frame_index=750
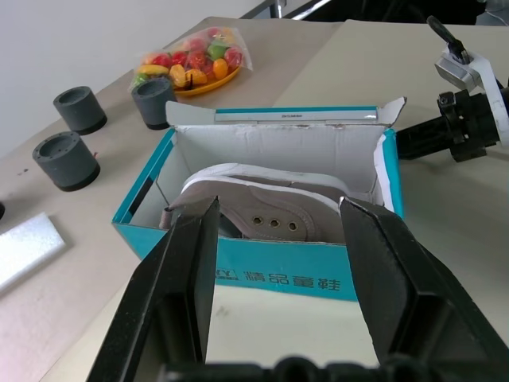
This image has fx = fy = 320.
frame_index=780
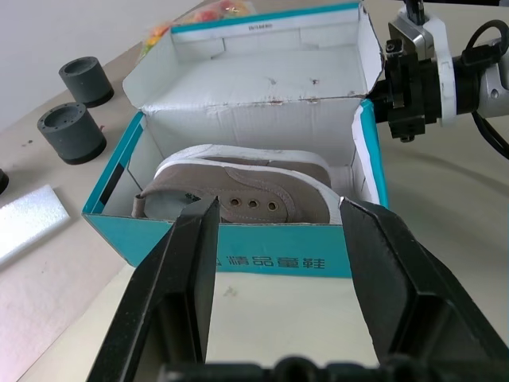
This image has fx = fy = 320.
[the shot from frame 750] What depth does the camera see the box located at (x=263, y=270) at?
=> about 24.5 centimetres
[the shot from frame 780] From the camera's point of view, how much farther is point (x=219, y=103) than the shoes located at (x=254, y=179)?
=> about 6.0 centimetres
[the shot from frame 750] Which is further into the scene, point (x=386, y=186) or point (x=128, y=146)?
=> point (x=128, y=146)
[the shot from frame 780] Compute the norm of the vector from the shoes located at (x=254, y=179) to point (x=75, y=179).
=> about 28.4 centimetres
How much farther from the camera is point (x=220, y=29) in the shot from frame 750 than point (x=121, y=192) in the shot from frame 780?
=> 32.6 centimetres
